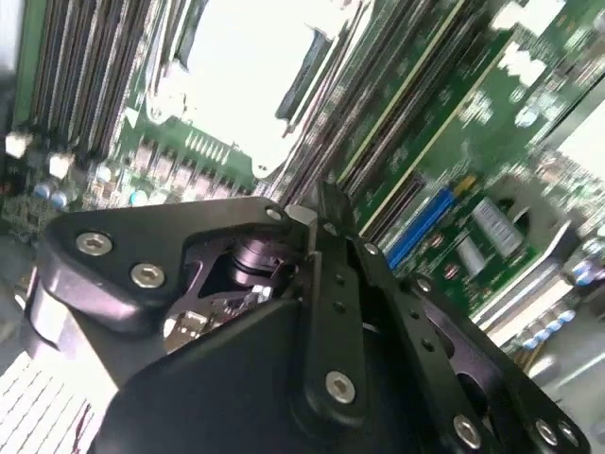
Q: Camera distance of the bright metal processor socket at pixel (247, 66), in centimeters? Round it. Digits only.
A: 16
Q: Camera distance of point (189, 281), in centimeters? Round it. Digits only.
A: 9
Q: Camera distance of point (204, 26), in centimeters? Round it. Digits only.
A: 15
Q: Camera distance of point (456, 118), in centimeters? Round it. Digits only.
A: 17
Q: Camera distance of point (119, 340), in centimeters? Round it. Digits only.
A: 7
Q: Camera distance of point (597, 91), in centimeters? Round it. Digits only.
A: 16
